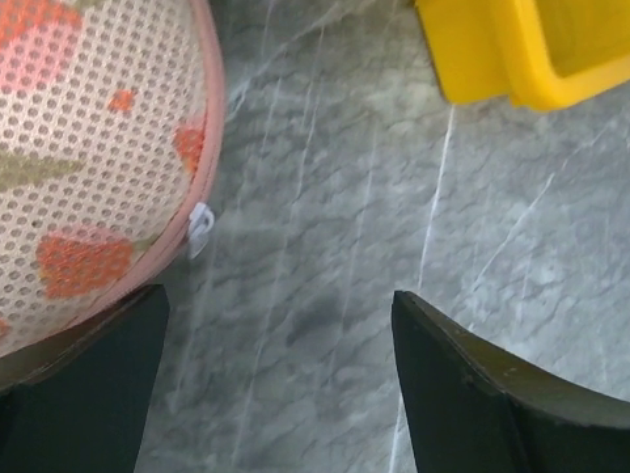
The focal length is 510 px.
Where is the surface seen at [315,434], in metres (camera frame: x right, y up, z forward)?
(0.000, -0.083, 0.215)

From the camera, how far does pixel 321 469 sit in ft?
0.71

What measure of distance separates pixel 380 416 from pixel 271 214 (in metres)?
0.10

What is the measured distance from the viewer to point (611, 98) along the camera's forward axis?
33.3 cm

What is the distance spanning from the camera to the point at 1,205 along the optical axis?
0.12m

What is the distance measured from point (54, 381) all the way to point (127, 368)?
0.115 ft

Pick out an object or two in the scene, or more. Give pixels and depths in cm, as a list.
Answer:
- bag [12, 118]: 12.0 cm

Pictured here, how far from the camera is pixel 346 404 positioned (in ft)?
0.73

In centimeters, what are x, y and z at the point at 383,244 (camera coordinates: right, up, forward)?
(3.1, -0.4, 23.6)

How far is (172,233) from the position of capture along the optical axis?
0.14 meters

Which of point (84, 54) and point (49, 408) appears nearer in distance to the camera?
point (49, 408)

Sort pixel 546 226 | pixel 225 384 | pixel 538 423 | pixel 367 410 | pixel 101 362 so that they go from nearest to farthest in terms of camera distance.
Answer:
1. pixel 538 423
2. pixel 101 362
3. pixel 225 384
4. pixel 367 410
5. pixel 546 226

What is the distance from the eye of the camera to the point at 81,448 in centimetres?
9.3

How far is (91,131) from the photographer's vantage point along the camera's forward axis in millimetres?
128

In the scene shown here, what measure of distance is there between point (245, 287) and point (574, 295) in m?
0.21

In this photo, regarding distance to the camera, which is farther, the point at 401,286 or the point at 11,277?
the point at 401,286

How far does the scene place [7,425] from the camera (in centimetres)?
6.9

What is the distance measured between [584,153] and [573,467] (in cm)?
30.6
